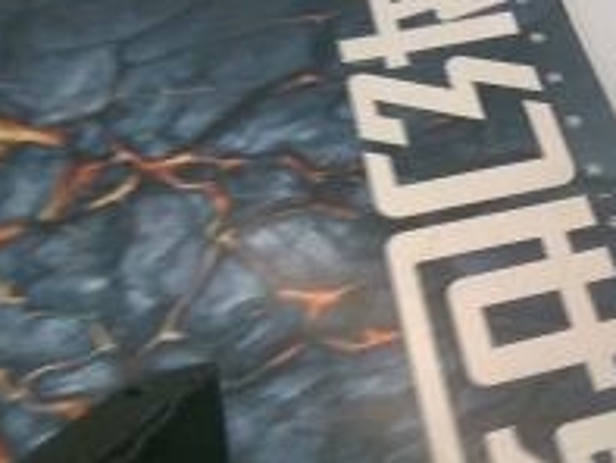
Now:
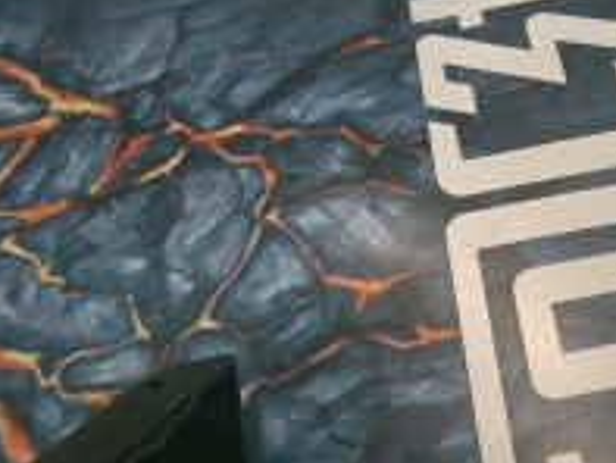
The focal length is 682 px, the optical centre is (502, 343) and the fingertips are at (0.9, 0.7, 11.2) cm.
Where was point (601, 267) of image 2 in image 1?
[523, 275]
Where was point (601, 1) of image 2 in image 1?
[511, 47]
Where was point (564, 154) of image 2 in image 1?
[485, 181]
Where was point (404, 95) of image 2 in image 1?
[341, 128]
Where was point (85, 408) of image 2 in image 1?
[57, 417]
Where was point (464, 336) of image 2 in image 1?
[406, 337]
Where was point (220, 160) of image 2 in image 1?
[170, 187]
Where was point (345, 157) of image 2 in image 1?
[290, 184]
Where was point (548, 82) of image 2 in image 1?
[468, 118]
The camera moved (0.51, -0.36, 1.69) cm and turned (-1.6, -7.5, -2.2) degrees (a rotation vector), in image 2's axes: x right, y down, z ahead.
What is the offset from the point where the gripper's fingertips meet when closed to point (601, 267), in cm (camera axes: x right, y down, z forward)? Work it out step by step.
In image 1: (523, 275)
Lens distortion: small
With the camera's turn undone = (523, 275) rotated by (1.6, 7.5, 2.2) degrees = (616, 257)
Shift in x = 616 - 601 = 15 px
Pixels from centre = 616 - 502 = 114 px
Depth = (focal length * move right - pixels from centre * move ahead) / shift = (682 * 0.51 - 114 * 1.69) / 15 = (347.82 - 192.66) / 15 = 155.16 / 15 = 10.3 cm
Right of the camera = (x - centre x) * depth / focal length = (601 - 502) * 10.3 / 682 = 1.5 cm
Down from the camera = (y - centre y) * depth / focal length = (267 - 343) * 10.3 / 682 = -1.1 cm
Offset = (right, down, depth) - fingertips = (1.5, -1.1, 10.3) - (0.9, 0.7, 11.2) = (0.6, -1.8, -0.9) cm
Is that point where the fingertips would close? no
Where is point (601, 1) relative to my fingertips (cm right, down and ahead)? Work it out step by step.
In image 1: (511, 47)
Lens distortion: small
With the camera's turn undone = (511, 47) rotated by (1.6, 7.5, 2.2) degrees = (614, 23)
Shift in y = 23 - 1 = 22 px
Pixels from centre = 23 - 343 = -320 px
Depth = (focal length * move down - pixels from centre * move ahead) / shift = (682 * (-0.36) - (-320) * 1.69) / 22 = (-245.52 - (-540.8)) / 22 = 295.28 / 22 = 13.4 cm
Right of the camera = (x - centre x) * depth / focal length = (601 - 502) * 13.4 / 682 = 1.9 cm
Down from the camera = (y - centre y) * depth / focal length = (1 - 343) * 13.4 / 682 = -6.7 cm
Offset = (right, down, depth) - fingertips = (1.9, -6.7, 13.4) - (0.9, 0.7, 11.2) = (1.0, -7.4, 2.2) cm
Is that point where the fingertips would close? no
